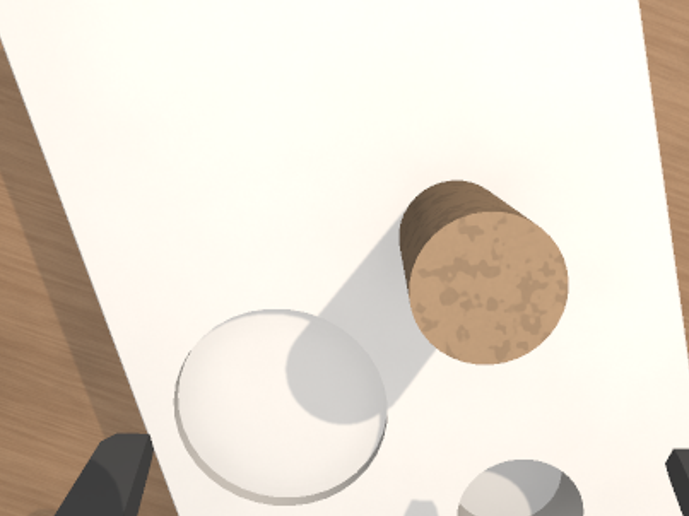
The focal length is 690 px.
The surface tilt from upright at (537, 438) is 90°.
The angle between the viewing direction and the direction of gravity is 12°.
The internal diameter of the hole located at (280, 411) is 55 mm.
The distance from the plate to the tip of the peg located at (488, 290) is 50 mm.
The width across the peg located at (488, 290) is 26 mm.
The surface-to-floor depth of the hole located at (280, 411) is 4 mm.
